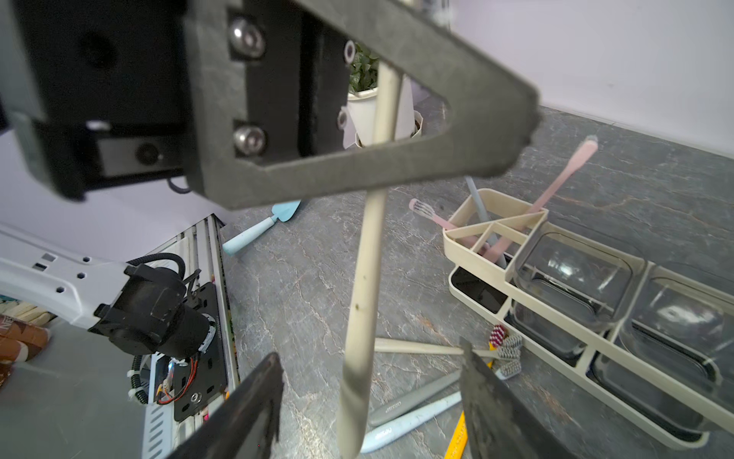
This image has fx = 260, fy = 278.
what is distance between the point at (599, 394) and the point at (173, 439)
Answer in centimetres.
My estimate is 48.0 cm.
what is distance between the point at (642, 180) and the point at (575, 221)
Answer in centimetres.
My estimate is 11.6 cm.
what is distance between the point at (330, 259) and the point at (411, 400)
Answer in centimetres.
My estimate is 22.7 cm.
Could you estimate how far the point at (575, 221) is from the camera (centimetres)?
It's 35.3 cm away.
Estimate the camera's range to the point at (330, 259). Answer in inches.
The point at (330, 259) sits about 17.2 in away.
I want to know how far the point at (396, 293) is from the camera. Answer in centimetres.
The depth is 36.4 cm.
